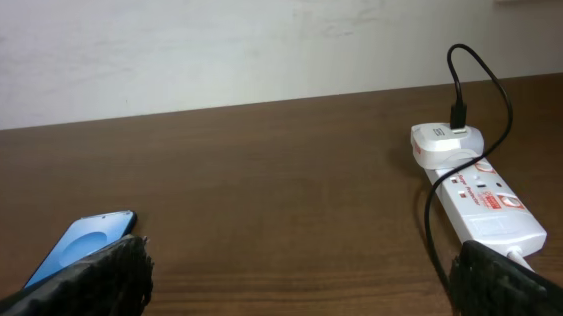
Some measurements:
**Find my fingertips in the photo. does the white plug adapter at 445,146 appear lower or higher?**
higher

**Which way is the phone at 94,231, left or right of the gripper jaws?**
left

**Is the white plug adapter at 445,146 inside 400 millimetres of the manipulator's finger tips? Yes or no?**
yes

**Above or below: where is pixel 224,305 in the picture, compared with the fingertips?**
below

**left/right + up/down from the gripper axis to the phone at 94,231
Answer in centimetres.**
left 23 centimetres, down 17 centimetres

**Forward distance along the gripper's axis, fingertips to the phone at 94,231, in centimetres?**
approx. 20 centimetres

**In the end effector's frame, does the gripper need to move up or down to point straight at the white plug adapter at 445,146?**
down

